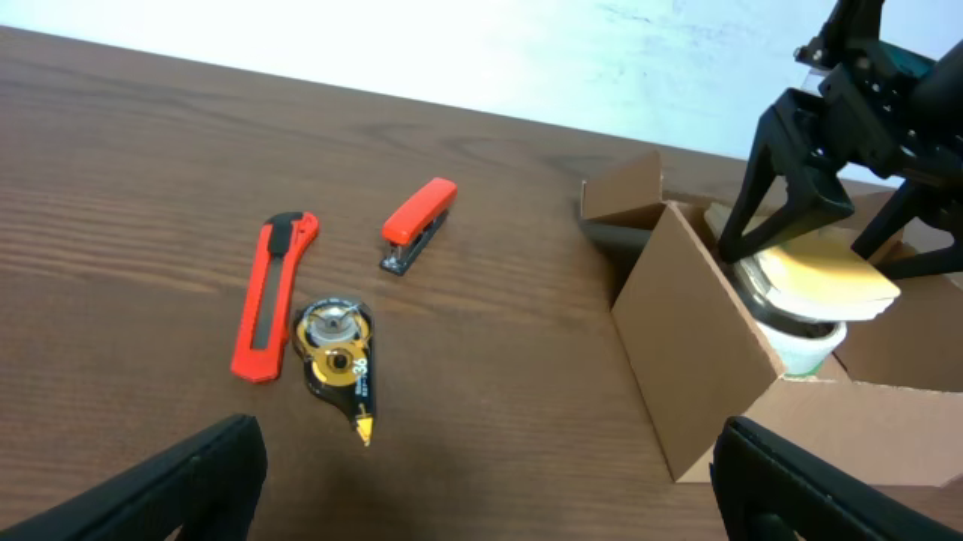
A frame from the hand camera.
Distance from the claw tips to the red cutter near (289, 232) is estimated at 29 centimeters.
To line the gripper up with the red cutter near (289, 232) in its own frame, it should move 14 centimeters left and 5 centimeters down.
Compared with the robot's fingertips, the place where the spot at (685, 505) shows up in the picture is lower.
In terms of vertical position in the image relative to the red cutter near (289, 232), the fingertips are further down.
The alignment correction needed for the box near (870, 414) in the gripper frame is 19 centimeters right and 10 centimeters down.
